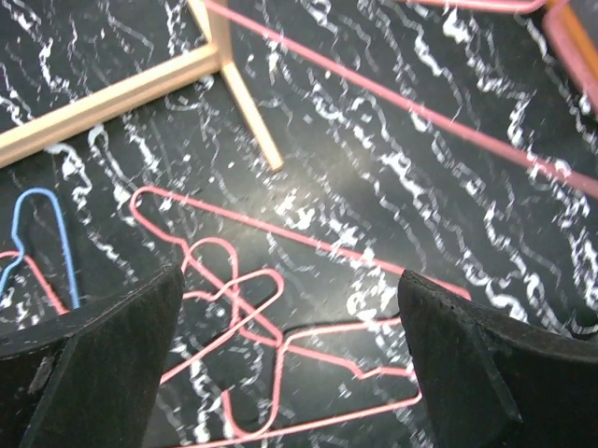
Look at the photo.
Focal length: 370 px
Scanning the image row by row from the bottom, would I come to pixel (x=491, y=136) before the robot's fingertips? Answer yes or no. No
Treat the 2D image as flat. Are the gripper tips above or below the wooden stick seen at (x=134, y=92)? Below
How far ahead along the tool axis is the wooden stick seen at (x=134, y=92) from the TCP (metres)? 0.256
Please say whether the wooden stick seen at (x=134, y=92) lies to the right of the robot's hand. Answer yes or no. No
